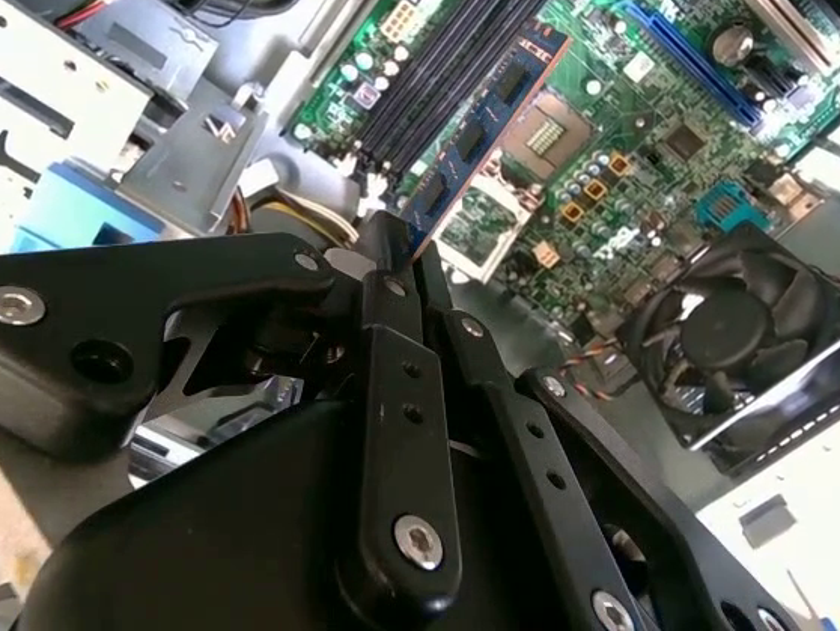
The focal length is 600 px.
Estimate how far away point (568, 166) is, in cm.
34.7
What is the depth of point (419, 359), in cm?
9.4
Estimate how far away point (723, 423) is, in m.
0.259
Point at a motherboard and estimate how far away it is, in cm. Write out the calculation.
Pixel: (571, 179)
Opposite edges: (291, 124), (831, 124)
Size in pixels = 831 - 291 = 540 px
Real size ~ 30.8 cm
Depth = focal length * real size / size in pixels = 600 * 30.8 / 540 = 34.2 cm
